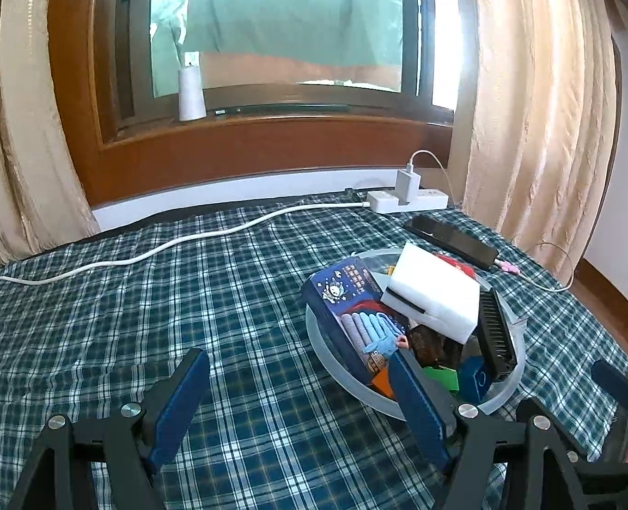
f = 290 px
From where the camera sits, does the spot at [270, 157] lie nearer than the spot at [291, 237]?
no
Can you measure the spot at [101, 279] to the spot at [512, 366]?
49.1 cm
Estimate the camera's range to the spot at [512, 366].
17.5 cm
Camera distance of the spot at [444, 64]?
61.3 cm
